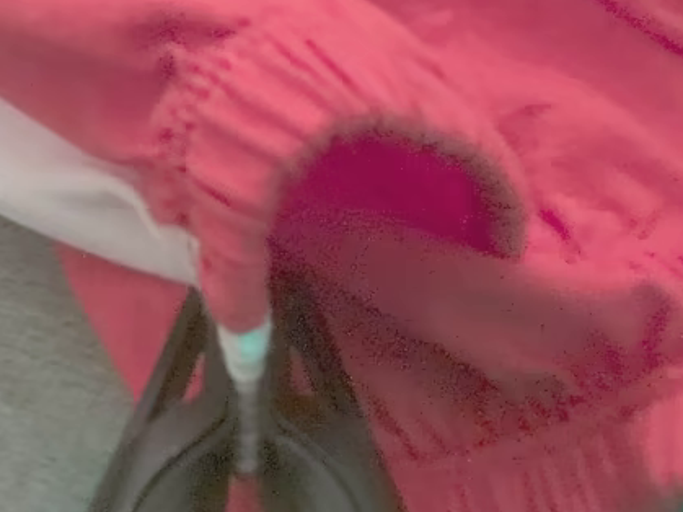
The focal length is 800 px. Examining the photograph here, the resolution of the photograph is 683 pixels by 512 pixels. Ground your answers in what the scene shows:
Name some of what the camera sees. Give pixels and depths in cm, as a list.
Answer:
- garment (434,8): 15.5 cm

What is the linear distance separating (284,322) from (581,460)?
46 mm

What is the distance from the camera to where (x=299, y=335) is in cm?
8.7

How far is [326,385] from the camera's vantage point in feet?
0.274

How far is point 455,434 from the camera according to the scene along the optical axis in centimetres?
11.4

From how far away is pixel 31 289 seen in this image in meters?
0.140

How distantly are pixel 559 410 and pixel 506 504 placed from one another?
0.047 feet

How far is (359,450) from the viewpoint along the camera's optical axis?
0.248 feet

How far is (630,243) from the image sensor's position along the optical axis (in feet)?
0.415

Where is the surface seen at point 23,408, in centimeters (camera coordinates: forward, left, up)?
(12.7, 5.2, -2.5)

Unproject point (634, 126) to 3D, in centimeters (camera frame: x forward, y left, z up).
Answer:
(13.7, -4.7, 2.1)

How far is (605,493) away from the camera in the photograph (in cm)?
10.6

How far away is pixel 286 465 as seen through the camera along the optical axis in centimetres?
7.6

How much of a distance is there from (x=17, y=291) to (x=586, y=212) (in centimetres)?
9.8
